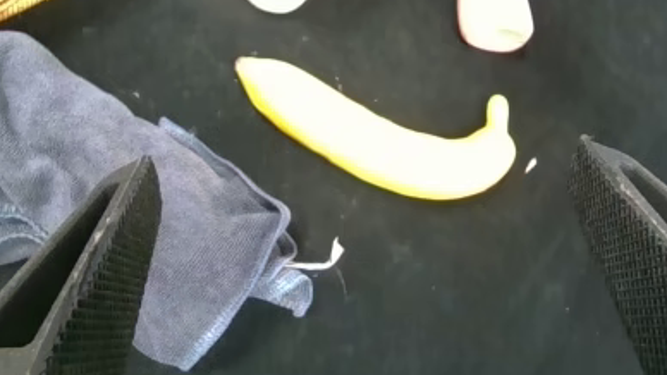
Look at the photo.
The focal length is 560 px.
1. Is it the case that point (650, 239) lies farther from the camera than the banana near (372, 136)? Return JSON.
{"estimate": false}
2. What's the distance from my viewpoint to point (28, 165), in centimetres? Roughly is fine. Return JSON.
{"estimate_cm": 23}
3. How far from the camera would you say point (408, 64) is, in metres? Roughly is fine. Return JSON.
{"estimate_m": 0.38}
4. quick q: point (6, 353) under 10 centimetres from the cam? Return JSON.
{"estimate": true}
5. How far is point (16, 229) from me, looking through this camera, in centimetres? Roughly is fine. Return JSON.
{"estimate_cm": 24}
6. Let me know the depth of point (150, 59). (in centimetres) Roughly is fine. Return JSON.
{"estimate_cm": 32}
